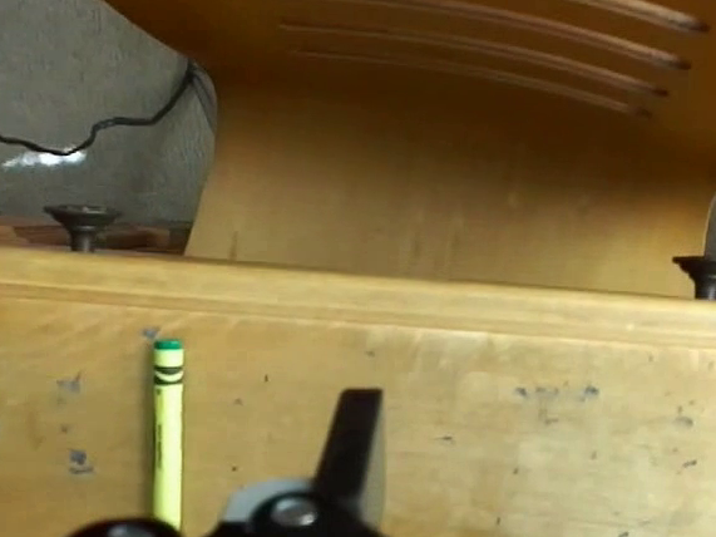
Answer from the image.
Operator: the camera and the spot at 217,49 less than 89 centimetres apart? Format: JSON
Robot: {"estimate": true}
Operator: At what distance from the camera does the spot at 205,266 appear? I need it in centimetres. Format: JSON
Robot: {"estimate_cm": 31.7}
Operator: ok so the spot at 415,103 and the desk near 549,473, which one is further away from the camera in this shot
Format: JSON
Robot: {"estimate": "spot at 415,103"}
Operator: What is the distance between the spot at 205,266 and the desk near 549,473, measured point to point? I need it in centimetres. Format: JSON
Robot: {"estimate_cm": 13.5}
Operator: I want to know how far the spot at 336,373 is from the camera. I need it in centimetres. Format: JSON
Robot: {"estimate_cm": 30.5}
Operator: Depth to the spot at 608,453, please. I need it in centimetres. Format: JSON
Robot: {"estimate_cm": 29.9}
